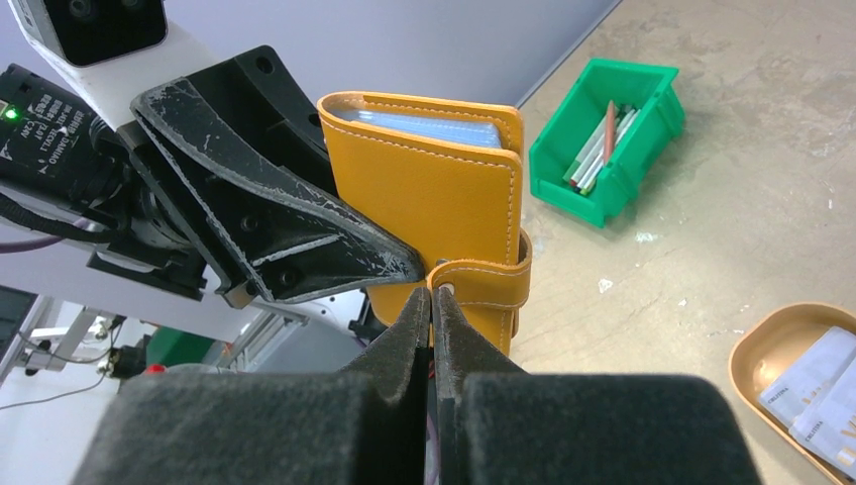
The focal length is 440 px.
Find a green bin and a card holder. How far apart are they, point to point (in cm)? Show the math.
Green bin: pixel (628, 83), depth ≈ 52.0 cm
Card holder: pixel (435, 187), depth ≈ 13.7 cm
Difference across the image ≈ 29.1 cm
Depth difference = 52.0 - 13.7 = 38.3 cm
Straight-line distance = √(difference across the image² + depth difference²) = √(29.1² + 38.3²) = 48.1 cm
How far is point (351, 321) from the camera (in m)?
0.516
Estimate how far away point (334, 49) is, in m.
0.617
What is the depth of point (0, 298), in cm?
258.1
